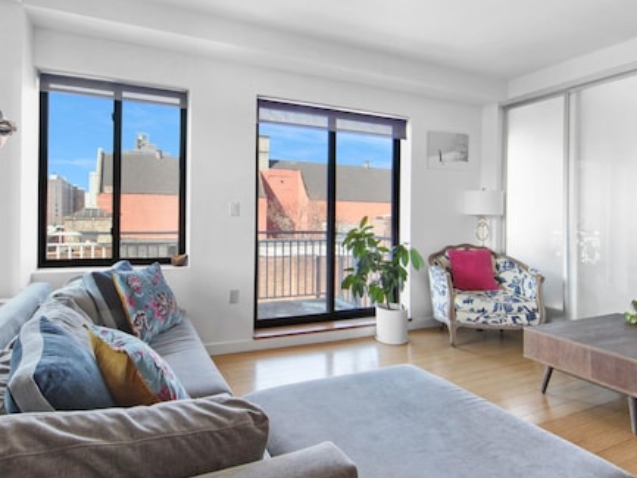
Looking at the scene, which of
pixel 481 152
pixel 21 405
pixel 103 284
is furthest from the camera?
pixel 481 152

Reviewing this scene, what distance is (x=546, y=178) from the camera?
4072 millimetres

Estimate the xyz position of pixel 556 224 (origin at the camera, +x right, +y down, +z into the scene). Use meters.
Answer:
(2.24, -0.14, 4.01)

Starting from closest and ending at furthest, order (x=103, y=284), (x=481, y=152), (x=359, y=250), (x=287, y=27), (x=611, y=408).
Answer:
1. (x=103, y=284)
2. (x=611, y=408)
3. (x=287, y=27)
4. (x=359, y=250)
5. (x=481, y=152)

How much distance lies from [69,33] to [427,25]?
8.58 feet

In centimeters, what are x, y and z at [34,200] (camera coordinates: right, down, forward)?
(-205, -28, 283)

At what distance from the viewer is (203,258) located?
128 inches

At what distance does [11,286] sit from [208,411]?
2.22 meters

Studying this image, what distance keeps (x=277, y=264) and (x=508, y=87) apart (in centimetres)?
307

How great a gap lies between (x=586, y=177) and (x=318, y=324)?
275cm

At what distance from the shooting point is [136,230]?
3236mm

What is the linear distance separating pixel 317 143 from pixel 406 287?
5.71ft

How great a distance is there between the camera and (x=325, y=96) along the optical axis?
375 cm

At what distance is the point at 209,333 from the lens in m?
3.31

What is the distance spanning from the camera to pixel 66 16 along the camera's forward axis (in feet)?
8.33

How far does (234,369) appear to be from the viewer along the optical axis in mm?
3033

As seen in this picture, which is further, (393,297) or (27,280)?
(393,297)

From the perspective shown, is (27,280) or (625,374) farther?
(27,280)

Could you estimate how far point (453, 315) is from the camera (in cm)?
378

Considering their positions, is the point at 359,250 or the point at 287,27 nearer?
the point at 287,27

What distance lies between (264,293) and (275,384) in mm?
1650

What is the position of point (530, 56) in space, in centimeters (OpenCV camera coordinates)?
(189, -164, 378)

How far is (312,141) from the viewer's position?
4.05m
